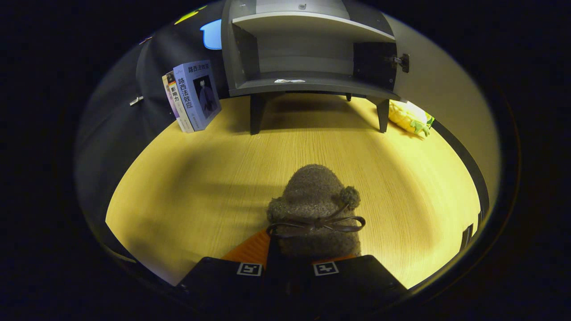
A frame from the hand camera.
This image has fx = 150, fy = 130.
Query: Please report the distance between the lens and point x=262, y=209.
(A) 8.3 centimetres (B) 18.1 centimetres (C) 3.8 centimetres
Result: (B) 18.1 centimetres
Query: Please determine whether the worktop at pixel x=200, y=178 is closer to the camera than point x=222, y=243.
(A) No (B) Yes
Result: (A) No
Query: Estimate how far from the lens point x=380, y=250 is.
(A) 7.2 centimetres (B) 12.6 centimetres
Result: (B) 12.6 centimetres
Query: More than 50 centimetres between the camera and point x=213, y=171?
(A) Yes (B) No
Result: (B) No
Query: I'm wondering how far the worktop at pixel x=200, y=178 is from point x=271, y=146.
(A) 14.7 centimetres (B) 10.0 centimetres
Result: (A) 14.7 centimetres
